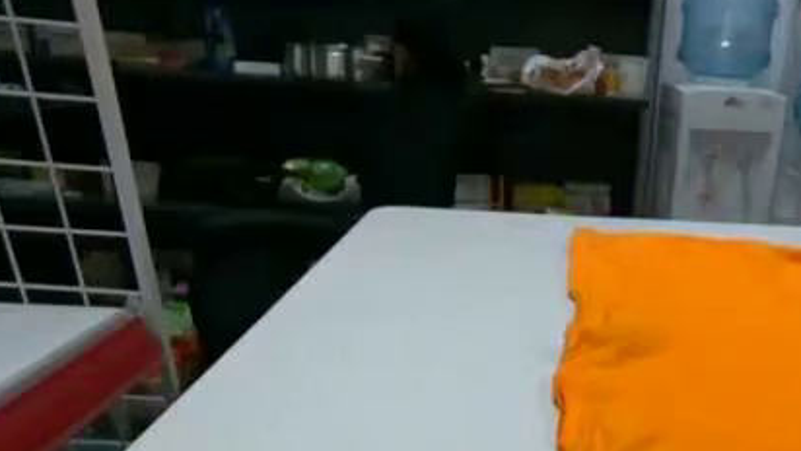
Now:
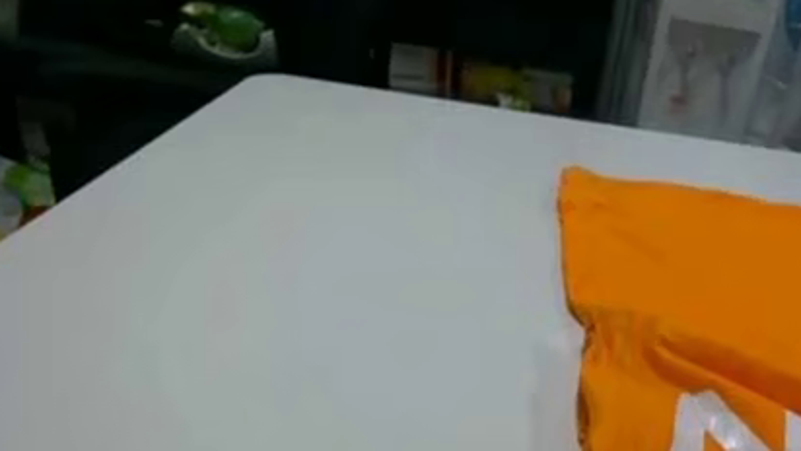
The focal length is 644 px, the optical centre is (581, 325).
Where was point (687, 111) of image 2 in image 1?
[714, 206]
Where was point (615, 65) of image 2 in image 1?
[646, 172]
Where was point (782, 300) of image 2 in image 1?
[772, 325]
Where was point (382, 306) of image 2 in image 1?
[492, 344]
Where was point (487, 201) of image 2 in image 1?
[553, 278]
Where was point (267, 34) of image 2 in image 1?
[350, 178]
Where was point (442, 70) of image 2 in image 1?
[496, 193]
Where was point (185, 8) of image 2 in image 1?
[286, 165]
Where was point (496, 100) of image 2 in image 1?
[544, 211]
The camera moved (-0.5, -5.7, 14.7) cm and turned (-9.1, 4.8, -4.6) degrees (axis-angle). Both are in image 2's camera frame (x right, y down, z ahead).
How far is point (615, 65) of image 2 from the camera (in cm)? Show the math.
Same point in image 1: (646, 172)
Lens distortion: small
Corrected for the turn = (646, 172) rotated by (9.1, -4.8, 4.6) degrees = (611, 64)
Shift in x = 611 - 615 = -4 px, too small to triangulate
Depth by eye: about 166.3 cm
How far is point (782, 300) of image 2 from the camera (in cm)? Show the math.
Same point in image 1: (772, 325)
Lens distortion: small
Corrected for the turn = (772, 325) rotated by (9.1, -4.8, 4.6) degrees = (720, 236)
Shift in y = 236 - 300 = -64 px
Pixels from centre = 236 - 325 = -89 px
Depth = (focal length * move down - pixels from centre * move ahead) / shift = (644 * (-5.7) - (-89) * 14.7) / (-64) = (-3670.8 - (-1308.3)) / (-64) = -2362.5 / (-64) = 36.9 cm
